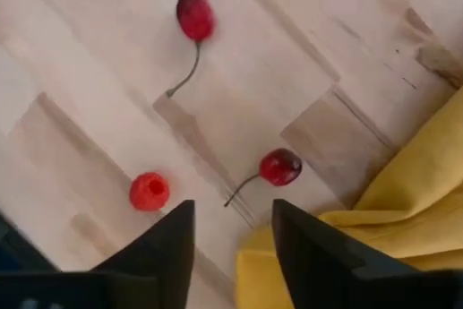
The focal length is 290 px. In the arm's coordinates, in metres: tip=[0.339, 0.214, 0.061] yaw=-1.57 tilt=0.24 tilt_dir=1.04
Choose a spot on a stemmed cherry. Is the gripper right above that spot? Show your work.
Stemmed cherry: at (278, 167)
Going straight down, the gripper lands at: (249, 167)
Offset right in the picture ≈ 0.016 m
Offset up in the picture ≈ 0.006 m
Picture right, in the arm's axes = (cos(yaw), sin(yaw)) = (cos(-1.57), sin(-1.57)) = (0.001, -1.000)
Picture up, in the arm's axes = (-sin(yaw), cos(yaw)) = (1.000, 0.001)
Move = offset right * picture right + offset up * picture up = 0.016 * (0.001, -1.000) + 0.006 * (1.000, 0.001) = (0.006, -0.016) m
Target = tip + move = (0.339, 0.214) + (0.006, -0.016) = (0.345, 0.198) m
Length of the move = sqrt(0.006^2 + (-0.016)^2) = 0.017 m
Lined up (within 0.02 m)? 0.017 < 0.02, so yes
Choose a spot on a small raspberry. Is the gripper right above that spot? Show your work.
Small raspberry: at (150, 190)
Going straight down, the gripper lands at: (249, 167)
Offset right in the picture ≈ -0.054 m
Offset up in the picture ≈ -0.011 m
Picture right, in the arm's axes = (cos(yaw), sin(yaw)) = (cos(-1.57), sin(-1.57)) = (0.001, -1.000)
Picture up, in the arm's axes = (-sin(yaw), cos(yaw)) = (1.000, 0.001)
Move = offset right * picture right + offset up * picture up = -0.054 * (0.001, -1.000) + (-0.011) * (1.000, 0.001) = (-0.011, 0.054) m
Target = tip + move = (0.339, 0.214) + (-0.011, 0.054) = (0.328, 0.268) m
Length of the move = sqrt((-0.011)^2 + 0.054^2) = 0.055 m
Lined up (within 0.02 m)? 0.055 >= 0.02, so no
